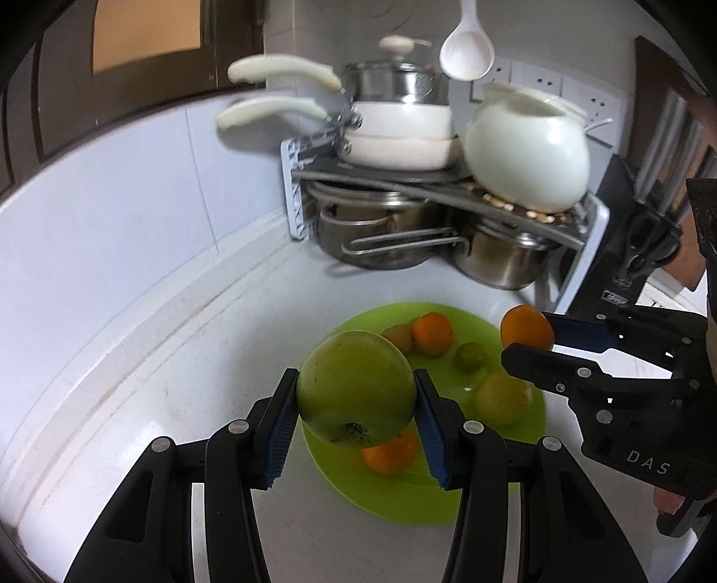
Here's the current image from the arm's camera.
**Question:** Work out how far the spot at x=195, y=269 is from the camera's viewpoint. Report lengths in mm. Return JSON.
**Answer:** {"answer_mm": 301}

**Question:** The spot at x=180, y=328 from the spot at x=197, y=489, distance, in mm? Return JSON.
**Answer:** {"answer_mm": 201}

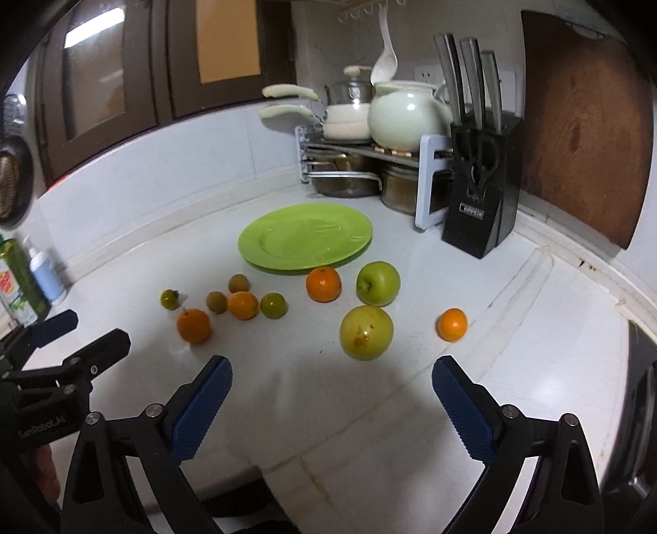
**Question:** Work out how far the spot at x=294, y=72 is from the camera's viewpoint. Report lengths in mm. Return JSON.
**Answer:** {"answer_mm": 533}

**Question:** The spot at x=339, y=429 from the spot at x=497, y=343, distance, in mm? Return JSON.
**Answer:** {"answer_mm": 189}

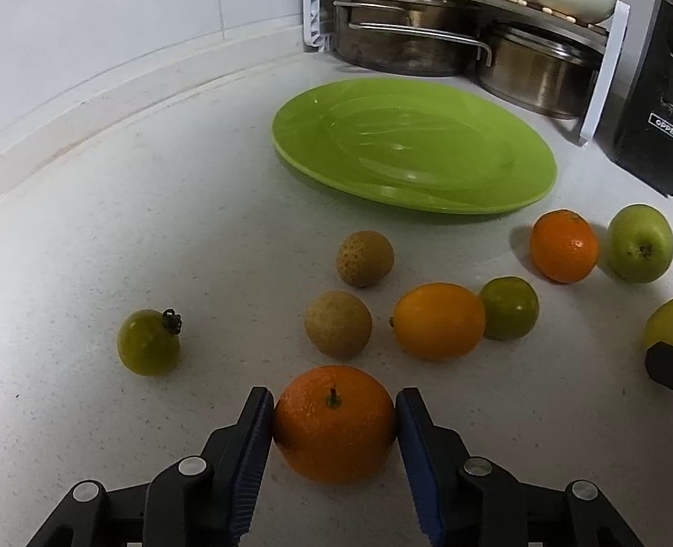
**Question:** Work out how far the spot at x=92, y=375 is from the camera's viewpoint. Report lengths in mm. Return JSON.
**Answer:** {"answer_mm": 144}

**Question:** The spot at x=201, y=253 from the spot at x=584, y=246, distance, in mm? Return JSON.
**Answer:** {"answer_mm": 207}

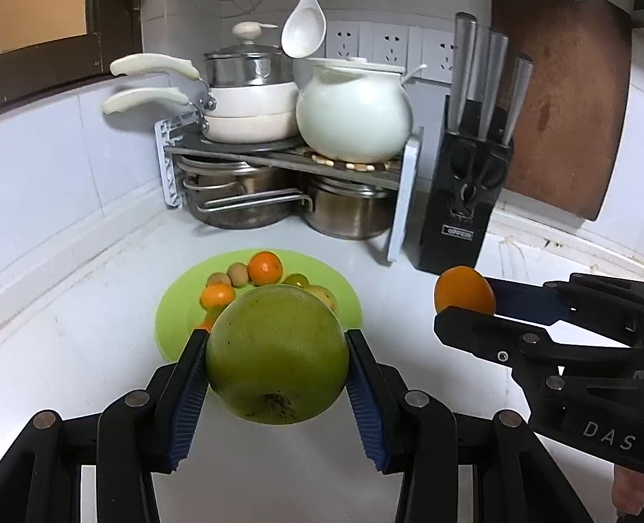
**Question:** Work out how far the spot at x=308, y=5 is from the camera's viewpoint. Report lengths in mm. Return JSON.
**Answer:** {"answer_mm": 374}

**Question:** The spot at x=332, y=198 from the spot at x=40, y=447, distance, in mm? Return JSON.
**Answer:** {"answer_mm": 445}

